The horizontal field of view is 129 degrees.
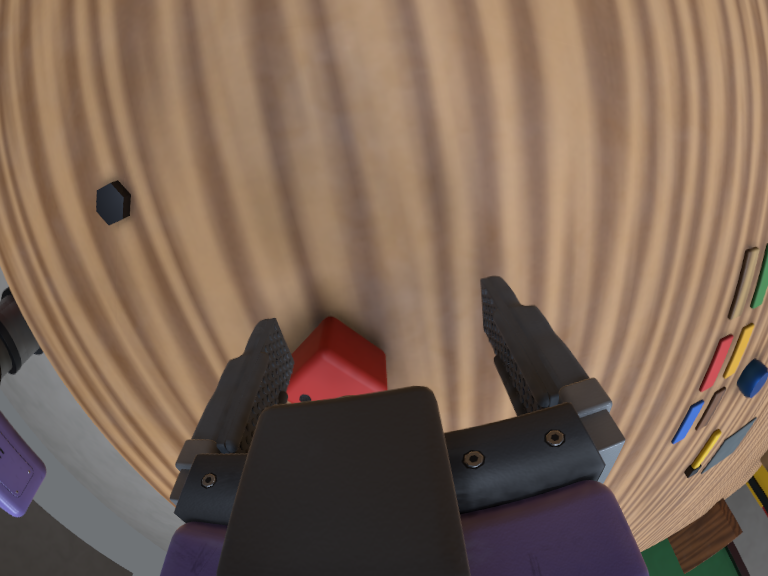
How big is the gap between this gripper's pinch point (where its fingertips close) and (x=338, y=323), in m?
0.07

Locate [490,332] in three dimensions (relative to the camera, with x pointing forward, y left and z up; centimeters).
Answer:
(14.4, -4.7, -2.0)

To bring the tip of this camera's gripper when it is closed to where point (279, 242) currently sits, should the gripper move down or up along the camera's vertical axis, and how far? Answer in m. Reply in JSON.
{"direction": "up", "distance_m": 0.045}

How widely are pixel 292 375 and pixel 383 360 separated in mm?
64

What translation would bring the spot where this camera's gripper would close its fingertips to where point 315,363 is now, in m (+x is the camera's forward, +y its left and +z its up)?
(0.040, 0.040, -0.028)

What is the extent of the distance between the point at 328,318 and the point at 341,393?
5.1 cm

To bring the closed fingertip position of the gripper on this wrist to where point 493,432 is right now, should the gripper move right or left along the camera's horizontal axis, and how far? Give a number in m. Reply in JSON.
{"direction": "right", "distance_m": 0.025}

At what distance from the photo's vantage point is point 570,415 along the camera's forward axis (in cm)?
6.4

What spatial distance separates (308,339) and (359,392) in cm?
5.2

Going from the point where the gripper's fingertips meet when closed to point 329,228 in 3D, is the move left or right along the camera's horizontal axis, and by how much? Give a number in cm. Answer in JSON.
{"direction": "left", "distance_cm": 3.2}

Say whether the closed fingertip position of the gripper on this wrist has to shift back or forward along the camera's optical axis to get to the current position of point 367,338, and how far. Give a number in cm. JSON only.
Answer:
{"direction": "forward", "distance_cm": 8.6}

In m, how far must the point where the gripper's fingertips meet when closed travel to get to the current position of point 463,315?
0.10

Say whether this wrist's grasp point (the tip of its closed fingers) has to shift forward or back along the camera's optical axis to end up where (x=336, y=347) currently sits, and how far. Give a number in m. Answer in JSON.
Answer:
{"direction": "forward", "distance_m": 0.046}

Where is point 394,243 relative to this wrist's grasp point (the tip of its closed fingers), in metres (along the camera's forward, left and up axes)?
(0.054, -0.008, 0.044)

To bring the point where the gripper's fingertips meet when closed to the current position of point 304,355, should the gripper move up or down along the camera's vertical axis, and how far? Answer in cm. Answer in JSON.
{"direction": "down", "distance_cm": 2.7}

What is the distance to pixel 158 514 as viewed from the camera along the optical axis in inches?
80.02

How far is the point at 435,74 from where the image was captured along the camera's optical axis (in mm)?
165

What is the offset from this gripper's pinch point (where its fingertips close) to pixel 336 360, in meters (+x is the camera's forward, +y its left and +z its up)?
(0.040, 0.027, -0.026)

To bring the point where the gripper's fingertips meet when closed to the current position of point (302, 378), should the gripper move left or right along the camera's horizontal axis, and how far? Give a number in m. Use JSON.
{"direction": "left", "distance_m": 0.049}

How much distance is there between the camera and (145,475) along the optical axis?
1.145 ft
